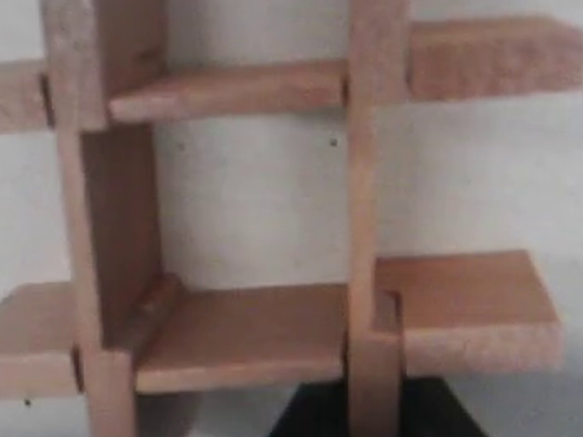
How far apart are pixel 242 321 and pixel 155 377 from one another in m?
0.015

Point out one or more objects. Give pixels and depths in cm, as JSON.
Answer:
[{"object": "wooden lattice puzzle", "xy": [257, 330], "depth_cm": 10.6}]

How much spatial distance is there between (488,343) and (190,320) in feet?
0.130

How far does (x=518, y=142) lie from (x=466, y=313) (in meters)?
0.027

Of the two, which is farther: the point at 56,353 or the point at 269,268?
the point at 269,268

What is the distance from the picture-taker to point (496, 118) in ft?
0.361

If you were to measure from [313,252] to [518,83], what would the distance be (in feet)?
0.145

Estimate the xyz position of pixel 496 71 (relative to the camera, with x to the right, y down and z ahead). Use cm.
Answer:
(2.1, -1.5, 8.4)

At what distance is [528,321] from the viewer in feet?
0.311

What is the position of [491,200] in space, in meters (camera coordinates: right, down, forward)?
(0.028, -0.002, 0.113)

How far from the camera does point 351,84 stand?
0.281 ft

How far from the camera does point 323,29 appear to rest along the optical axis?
0.358 ft

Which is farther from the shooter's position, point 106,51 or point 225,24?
point 225,24

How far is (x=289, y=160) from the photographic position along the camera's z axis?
0.115 metres

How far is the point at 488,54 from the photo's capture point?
0.083 m

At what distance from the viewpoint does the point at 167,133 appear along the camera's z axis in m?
0.115

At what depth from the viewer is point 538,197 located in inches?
4.42
